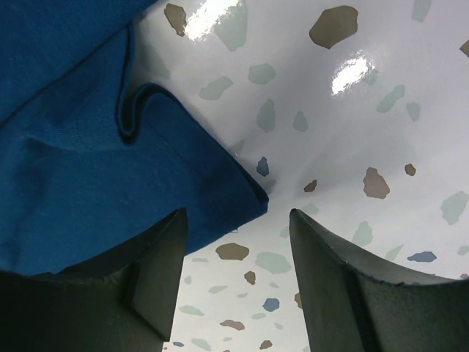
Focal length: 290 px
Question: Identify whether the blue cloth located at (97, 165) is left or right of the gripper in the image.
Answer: The answer is left.

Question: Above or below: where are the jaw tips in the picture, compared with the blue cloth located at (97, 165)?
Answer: The jaw tips appear below the blue cloth located at (97, 165) in the picture.

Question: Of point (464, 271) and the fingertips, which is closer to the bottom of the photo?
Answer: Point (464, 271) is closer to the bottom edge than the fingertips.

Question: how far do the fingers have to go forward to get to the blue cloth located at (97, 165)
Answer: Approx. 26 mm.

